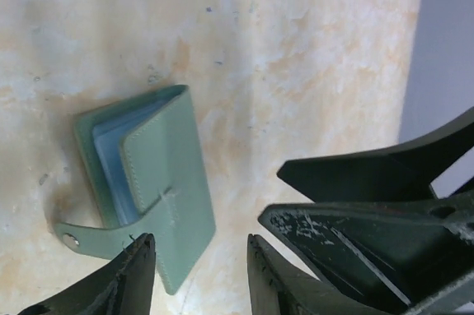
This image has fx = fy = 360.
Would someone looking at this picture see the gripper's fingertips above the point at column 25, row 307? Yes.
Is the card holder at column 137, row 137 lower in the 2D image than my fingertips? No.
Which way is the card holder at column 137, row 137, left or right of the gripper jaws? It's left for the card holder at column 137, row 137.
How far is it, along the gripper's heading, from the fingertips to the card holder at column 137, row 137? 0.052 meters in the pointing direction.
